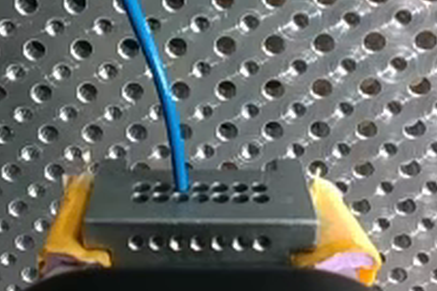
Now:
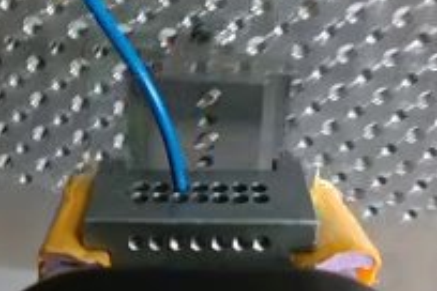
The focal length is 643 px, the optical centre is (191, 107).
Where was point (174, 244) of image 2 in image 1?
moved
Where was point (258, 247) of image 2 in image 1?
moved
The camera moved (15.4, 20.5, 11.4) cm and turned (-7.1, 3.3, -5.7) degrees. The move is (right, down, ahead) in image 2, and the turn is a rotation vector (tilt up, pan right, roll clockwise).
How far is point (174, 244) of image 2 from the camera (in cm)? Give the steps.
Match in image 1: it moved, so can't triangulate
Estimated depth: about 11.4 cm
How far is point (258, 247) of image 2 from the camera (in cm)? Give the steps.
Match in image 1: it moved, so can't triangulate
Estimated depth: about 11.4 cm
